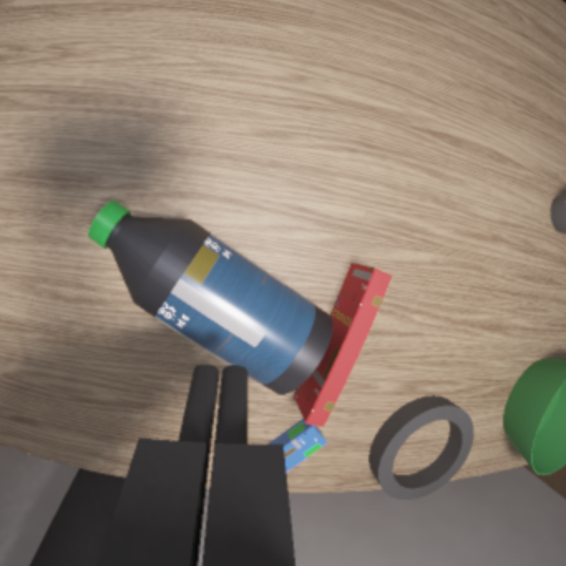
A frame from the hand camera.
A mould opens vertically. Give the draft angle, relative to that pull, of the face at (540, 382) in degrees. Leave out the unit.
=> 12
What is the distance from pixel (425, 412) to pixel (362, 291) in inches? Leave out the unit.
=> 5.3
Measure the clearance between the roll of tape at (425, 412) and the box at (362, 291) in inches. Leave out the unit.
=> 3.1
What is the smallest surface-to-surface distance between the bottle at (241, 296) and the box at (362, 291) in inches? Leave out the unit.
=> 0.5
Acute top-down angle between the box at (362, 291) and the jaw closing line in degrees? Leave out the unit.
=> 69
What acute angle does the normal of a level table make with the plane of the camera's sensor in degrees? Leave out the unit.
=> 77
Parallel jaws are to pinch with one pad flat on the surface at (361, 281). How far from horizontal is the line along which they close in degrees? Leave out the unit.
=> 1
